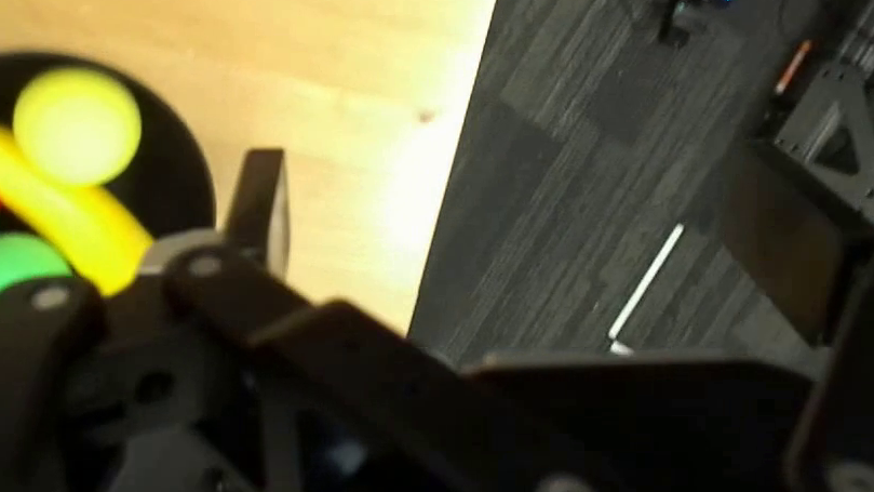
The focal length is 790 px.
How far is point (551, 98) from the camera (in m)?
1.444
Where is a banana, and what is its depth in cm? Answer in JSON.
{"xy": [46, 201], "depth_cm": 39.8}
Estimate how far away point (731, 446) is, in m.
0.084
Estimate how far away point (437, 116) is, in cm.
49.8
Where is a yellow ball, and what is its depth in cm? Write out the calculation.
Position in the image: (79, 125)
Edges: (76, 68), (76, 185)
Size in pixels = 185 − 68 = 117 px
True size ≈ 5.8 cm
Distance = focal length × true size ÷ size in pixels = 790 × 5.8 ÷ 117 = 39.2 cm
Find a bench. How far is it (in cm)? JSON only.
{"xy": [307, 2], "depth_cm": 46.2}
